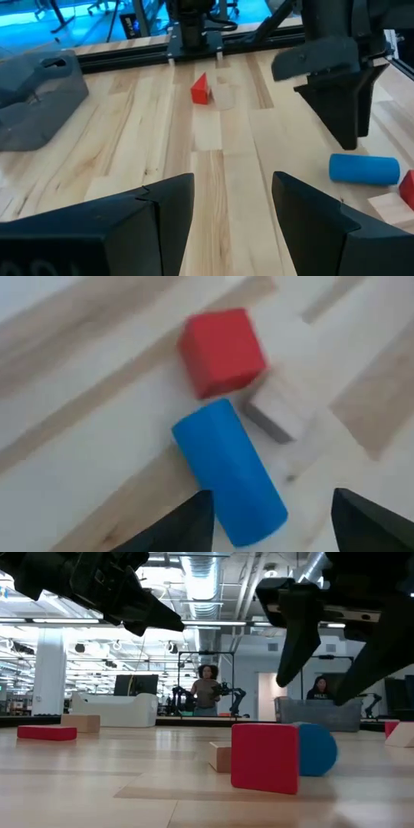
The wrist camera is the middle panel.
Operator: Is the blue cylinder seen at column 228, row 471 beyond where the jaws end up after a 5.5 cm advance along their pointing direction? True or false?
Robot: False.
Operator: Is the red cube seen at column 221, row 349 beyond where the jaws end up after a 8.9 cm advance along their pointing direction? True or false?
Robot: False.
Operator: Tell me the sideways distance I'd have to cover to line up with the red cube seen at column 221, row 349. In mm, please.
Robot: Left by 22 mm.
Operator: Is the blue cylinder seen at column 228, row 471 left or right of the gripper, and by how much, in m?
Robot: Left by 0.018 m.
